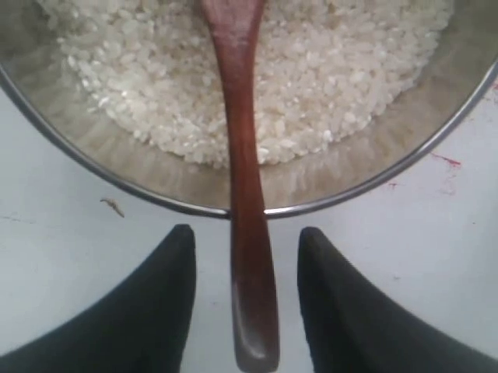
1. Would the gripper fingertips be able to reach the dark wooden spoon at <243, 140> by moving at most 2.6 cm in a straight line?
Nope.
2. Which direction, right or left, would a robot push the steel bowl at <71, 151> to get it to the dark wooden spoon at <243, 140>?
Right.
